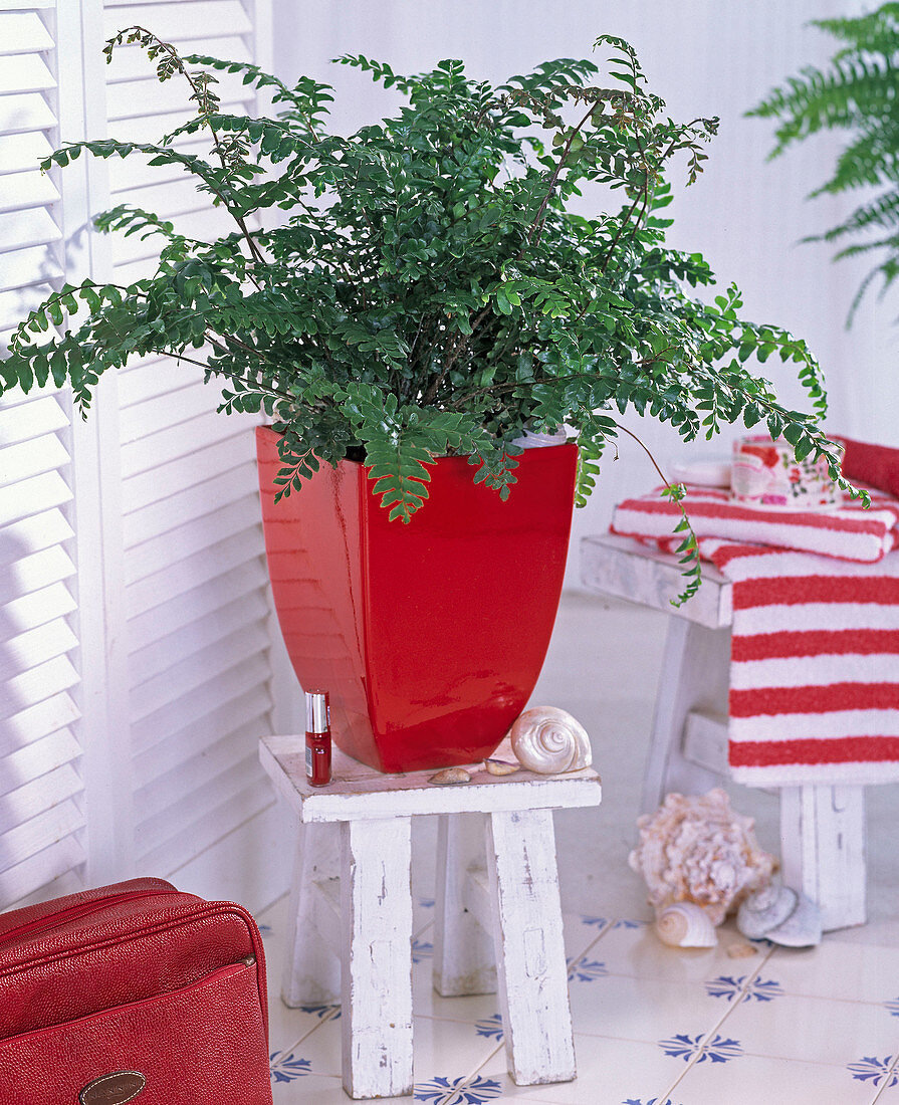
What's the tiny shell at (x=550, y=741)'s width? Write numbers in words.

Six centimetres

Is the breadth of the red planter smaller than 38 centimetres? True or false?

True

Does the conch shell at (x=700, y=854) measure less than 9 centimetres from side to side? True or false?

False

